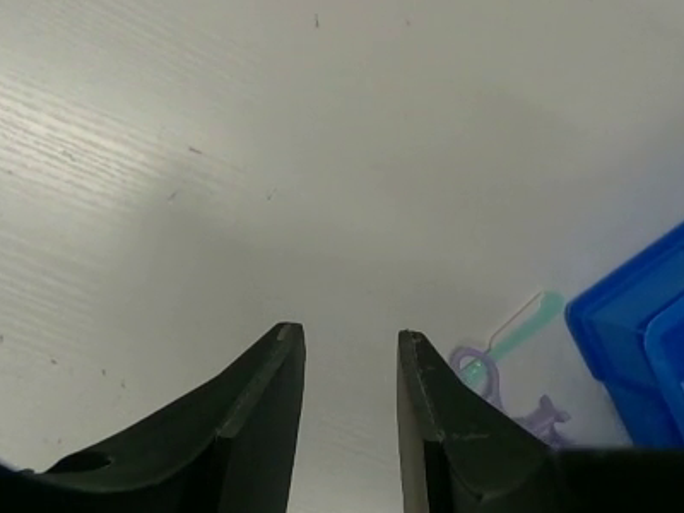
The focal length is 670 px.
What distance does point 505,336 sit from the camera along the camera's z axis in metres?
0.41

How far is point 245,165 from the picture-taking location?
1.190ft

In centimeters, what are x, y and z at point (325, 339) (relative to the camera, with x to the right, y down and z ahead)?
(-0.9, 4.7, 38.1)

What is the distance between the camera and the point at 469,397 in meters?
0.10

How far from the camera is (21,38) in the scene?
13.06 inches

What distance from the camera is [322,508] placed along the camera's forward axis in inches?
15.31

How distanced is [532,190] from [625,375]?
12.3cm

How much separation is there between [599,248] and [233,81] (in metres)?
0.25

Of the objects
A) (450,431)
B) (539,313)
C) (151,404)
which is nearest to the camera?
(450,431)

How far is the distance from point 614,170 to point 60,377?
346mm

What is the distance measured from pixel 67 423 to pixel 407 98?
0.25 metres

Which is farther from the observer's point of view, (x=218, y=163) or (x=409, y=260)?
(x=409, y=260)

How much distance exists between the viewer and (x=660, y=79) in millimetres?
424

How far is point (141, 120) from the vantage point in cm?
34.8

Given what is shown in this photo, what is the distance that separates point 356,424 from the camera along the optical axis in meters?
0.39

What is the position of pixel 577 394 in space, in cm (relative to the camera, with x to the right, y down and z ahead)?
(15.2, 8.9, 42.6)

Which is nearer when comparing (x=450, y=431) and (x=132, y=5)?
(x=450, y=431)

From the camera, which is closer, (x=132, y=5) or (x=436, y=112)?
(x=132, y=5)

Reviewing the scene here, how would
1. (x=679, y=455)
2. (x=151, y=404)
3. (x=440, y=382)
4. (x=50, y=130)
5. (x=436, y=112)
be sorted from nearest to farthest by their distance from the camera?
(x=679, y=455)
(x=440, y=382)
(x=50, y=130)
(x=151, y=404)
(x=436, y=112)

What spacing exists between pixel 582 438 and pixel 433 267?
157 mm

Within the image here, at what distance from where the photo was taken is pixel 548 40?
0.40m

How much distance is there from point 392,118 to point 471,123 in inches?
1.92

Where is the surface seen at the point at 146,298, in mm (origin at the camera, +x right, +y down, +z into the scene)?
(-102, 22, 355)
